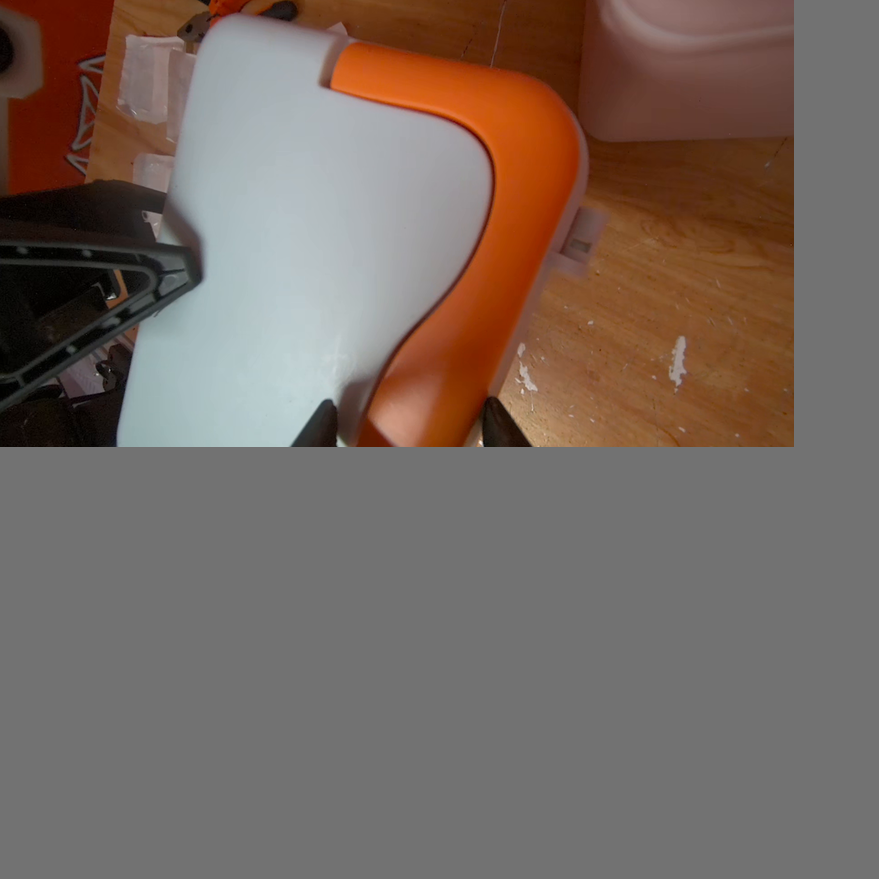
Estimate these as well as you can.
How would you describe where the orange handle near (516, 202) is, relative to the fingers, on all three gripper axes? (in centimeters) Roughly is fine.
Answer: right by 3 cm, then up by 6 cm, then forward by 1 cm
